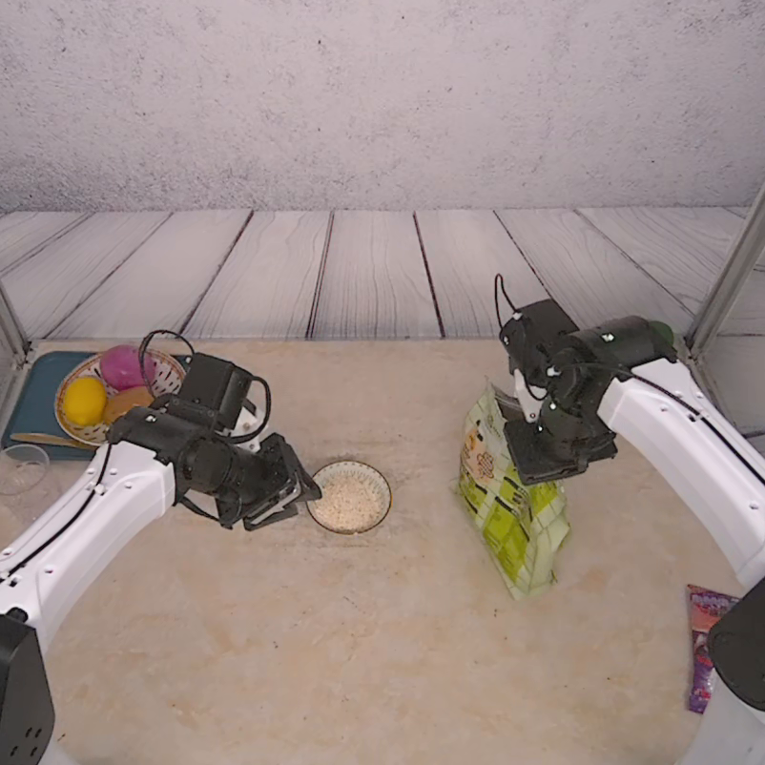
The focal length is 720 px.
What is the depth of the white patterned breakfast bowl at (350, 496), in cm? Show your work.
True size ~ 10.6 cm
Edges: (341, 533), (360, 460)
Apparent size = sqrt((360 - 341)**2 + (533 - 460)**2) = 75 px
Depth = focal length * true size / apparent size = 720 * 10.6 / 75 = 101.8 cm
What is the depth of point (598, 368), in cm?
57.7
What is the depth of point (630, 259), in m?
1.156
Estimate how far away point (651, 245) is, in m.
1.134
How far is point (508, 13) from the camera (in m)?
0.876
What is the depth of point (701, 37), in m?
0.895
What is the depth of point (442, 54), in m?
0.908
